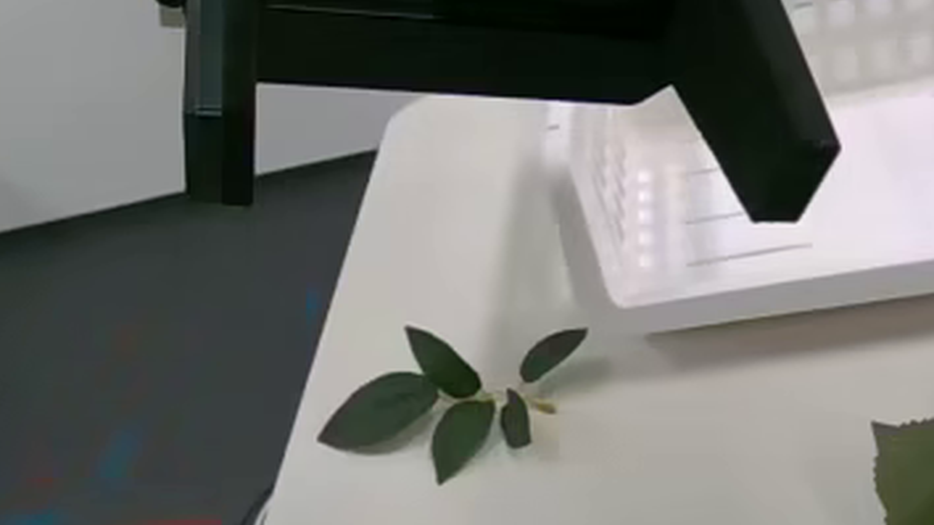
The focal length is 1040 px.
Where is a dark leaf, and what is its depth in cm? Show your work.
Position in the image: (378, 410)
Opposite edges: (333, 447), (425, 377)
Span in pixels = sqrt((425 - 333)^2 + (447 - 377)^2) = 116 px
Physical span: about 6.6 cm
Depth = focal length * physical span / span in pixels = 1040 * 6.6 / 116 = 59.2 cm
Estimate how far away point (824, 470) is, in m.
0.485
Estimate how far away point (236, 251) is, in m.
2.369
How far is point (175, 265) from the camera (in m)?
2.397
